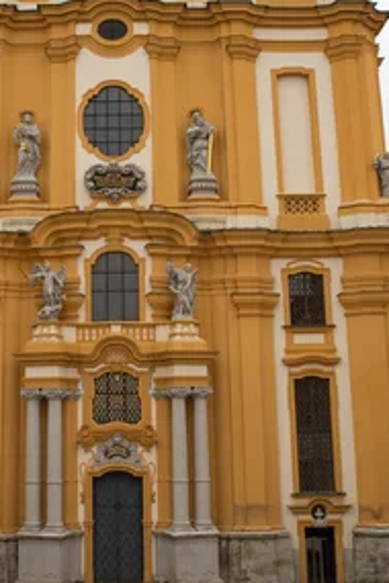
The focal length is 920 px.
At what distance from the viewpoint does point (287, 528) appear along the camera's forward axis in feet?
84.8

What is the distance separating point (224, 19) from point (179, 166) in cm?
486

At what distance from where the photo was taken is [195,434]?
2489 centimetres

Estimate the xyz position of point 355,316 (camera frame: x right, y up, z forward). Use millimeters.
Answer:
(4538, -666, 26858)

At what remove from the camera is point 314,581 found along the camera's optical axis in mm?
25879

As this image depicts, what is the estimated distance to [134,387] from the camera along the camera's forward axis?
25.3 m

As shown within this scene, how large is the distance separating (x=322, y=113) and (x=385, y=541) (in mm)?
12365

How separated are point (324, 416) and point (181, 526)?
17.3 ft

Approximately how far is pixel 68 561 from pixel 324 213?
12174 millimetres

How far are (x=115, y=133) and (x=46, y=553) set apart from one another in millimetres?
12006

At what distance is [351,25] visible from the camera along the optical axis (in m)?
28.3

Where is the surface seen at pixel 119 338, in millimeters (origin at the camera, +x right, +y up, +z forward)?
(-2039, -1270, 25107)

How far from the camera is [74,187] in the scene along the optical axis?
26.7m

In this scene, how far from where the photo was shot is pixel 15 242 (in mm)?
25811

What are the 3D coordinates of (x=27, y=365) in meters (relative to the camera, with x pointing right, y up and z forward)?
(-4.47, -1.97, 24.59)

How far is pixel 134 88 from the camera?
90.5ft

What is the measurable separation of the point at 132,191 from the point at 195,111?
10.4ft

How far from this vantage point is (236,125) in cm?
2750
